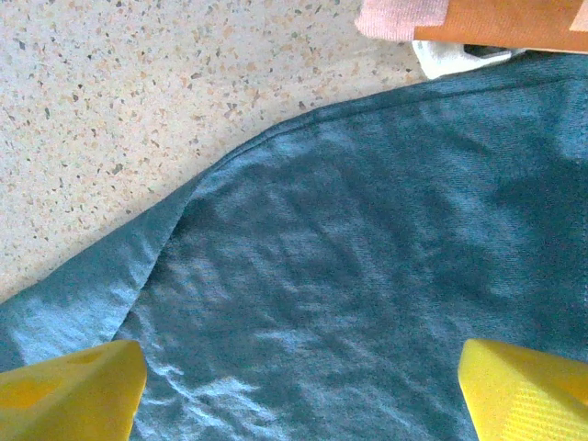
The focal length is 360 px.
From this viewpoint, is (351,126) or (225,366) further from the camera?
(225,366)

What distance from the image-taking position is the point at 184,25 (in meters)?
0.145

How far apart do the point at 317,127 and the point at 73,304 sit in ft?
0.542

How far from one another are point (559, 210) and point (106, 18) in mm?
196

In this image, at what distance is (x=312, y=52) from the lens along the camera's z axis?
0.440 ft

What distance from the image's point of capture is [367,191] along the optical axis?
0.141 m

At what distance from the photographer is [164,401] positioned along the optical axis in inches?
8.03

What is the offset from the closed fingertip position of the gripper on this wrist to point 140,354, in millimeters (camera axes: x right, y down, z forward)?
(-42, -1, 0)

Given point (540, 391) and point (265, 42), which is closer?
point (540, 391)

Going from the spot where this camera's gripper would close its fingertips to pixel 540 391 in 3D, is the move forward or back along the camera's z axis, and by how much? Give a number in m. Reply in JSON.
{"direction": "back", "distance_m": 0.029}

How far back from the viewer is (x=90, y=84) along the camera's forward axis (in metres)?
0.165

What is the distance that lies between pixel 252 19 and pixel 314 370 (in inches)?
6.07

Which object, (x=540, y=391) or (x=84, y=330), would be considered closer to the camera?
(x=540, y=391)

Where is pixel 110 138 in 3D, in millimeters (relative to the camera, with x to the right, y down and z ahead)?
(-88, -41, 170)

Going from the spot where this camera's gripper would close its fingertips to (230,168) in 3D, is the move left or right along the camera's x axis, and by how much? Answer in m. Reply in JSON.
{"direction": "left", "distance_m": 0.030}

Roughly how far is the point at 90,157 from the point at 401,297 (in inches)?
6.32

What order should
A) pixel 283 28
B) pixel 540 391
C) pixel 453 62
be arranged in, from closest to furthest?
pixel 540 391, pixel 453 62, pixel 283 28

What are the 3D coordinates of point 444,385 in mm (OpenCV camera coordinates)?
(64, 69, 153)

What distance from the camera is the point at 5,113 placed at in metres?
0.184

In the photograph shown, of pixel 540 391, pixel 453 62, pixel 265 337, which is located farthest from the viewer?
pixel 265 337

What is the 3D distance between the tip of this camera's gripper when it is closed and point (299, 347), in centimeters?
8.0

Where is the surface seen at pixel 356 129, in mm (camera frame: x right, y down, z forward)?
(23, -36, 136)

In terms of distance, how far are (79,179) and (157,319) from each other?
0.082m

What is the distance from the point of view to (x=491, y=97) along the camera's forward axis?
0.120 metres

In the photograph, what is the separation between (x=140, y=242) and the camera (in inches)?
7.04

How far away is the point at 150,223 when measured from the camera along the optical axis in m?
0.174
